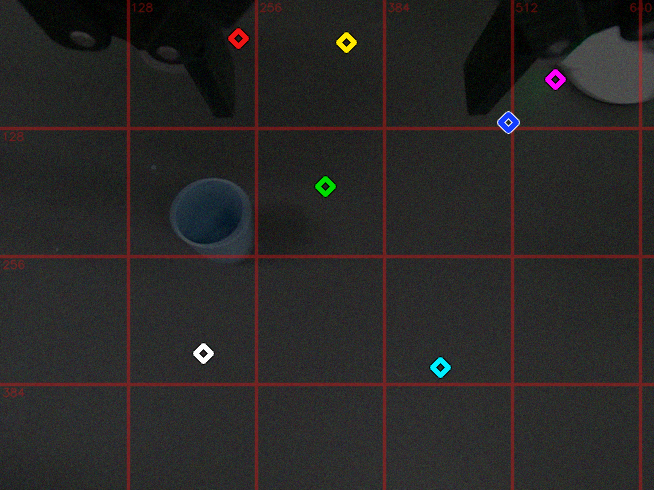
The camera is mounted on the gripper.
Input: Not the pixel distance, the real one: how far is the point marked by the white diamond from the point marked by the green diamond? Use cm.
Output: 25.9cm
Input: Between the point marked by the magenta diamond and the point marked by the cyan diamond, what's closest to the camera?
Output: the point marked by the cyan diamond
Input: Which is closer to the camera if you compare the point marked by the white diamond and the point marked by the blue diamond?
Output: the point marked by the white diamond
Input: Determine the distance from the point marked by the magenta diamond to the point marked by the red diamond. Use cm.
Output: 48.9cm
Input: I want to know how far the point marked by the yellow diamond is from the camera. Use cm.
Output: 61.1cm
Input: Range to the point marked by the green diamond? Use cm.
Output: 53.2cm
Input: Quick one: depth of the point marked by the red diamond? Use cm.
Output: 60.6cm
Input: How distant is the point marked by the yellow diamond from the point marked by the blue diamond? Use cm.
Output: 27.2cm
